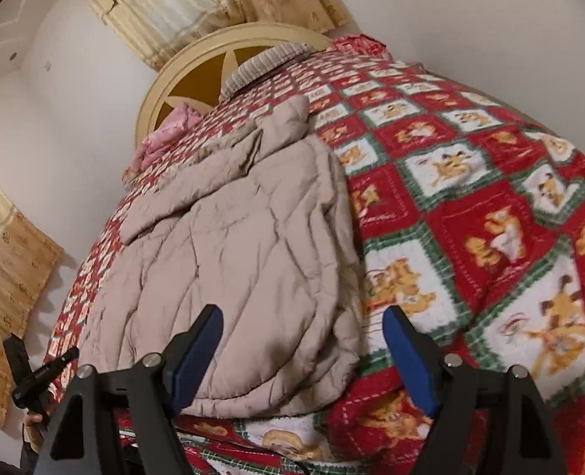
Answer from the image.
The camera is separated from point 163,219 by 434 mm.
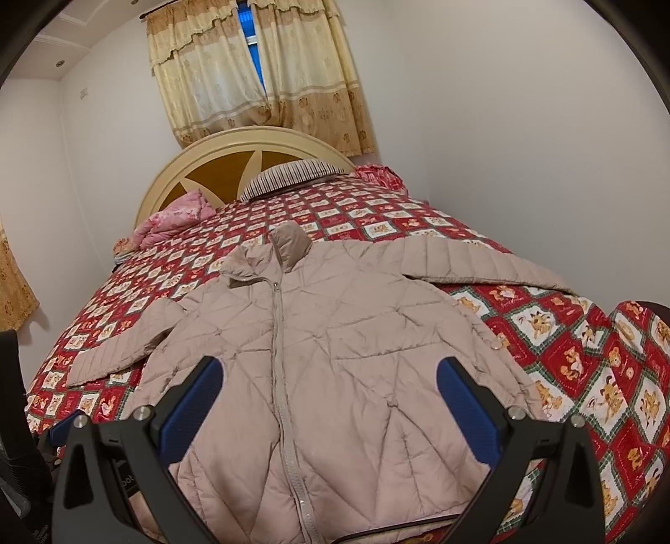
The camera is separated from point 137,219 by 1555 mm.
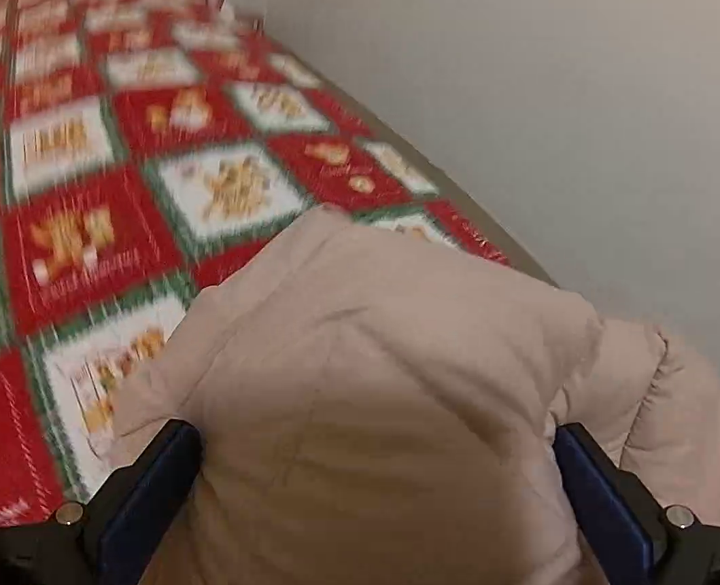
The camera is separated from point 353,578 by 85 mm.
